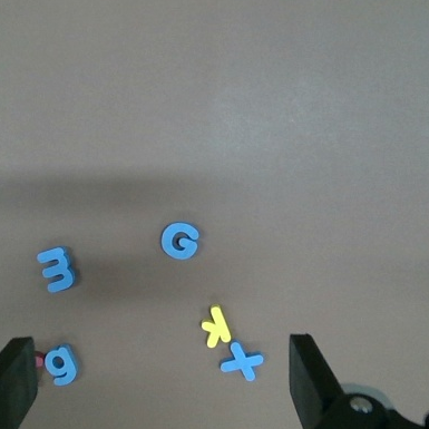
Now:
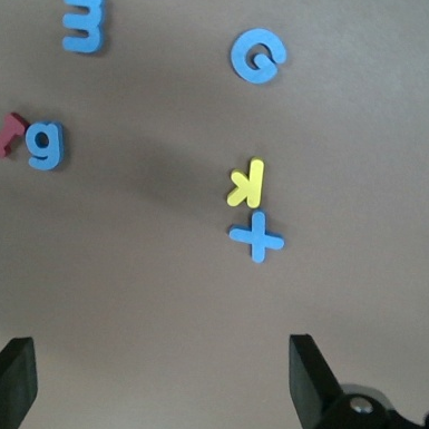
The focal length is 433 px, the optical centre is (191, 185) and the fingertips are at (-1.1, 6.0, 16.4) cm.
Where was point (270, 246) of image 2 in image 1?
[254, 364]
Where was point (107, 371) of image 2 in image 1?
out of view
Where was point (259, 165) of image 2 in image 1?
[217, 310]
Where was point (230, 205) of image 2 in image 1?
[211, 347]
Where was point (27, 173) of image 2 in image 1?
[55, 391]
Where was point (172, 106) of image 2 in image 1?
[139, 297]
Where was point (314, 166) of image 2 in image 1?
[255, 292]
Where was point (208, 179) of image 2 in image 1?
[188, 336]
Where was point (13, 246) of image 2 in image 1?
out of view
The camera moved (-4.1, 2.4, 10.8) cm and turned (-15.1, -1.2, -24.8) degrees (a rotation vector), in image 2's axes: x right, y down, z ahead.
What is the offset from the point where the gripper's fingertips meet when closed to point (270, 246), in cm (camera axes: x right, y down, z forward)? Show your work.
Match in image 1: (254, 364)
Lens distortion: small
With the camera's turn undone = (254, 364) rotated by (15.1, 1.2, 24.8) degrees = (206, 255)
Shift in x = 206 - 270 = -64 px
Pixels from centre = 206 - 191 = 15 px
Depth = (focal length × move right - pixels from centre × move ahead) / shift = (433 × (-4.1) - 15 × 10.8) / (-64) = (-1775.3 - 162) / (-64) = -1937.3 / (-64) = 30.3 cm
Right of the camera = (x - centre x) × depth / focal length = (270 - 191) × 30.3 / 433 = 5.5 cm
Down from the camera = (y - centre y) × depth / focal length = (246 - 185) × 30.3 / 433 = 4.3 cm
From the fingertips = (right, down, depth) - fingertips = (5.5, 4.3, 30.3) - (-1.1, 6.0, 16.4) = (6.6, -1.7, 13.9) cm
Between the fingers? no
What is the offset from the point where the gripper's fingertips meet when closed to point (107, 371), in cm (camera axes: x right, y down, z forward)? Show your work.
Match in image 1: out of view, so can't triangulate
Depth ≈ 35.6 cm
Right of the camera = (x - centre x) × depth / focal length = (107 - 191) × 35.6 / 433 = -6.9 cm
Down from the camera = (y - centre y) × depth / focal length = (371 - 185) × 35.6 / 433 = 15.3 cm
From the fingertips = (right, down, depth) - fingertips = (-6.9, 15.3, 35.6) - (-1.1, 6.0, 16.4) = (-5.8, 9.3, 19.2) cm
Between the fingers? no
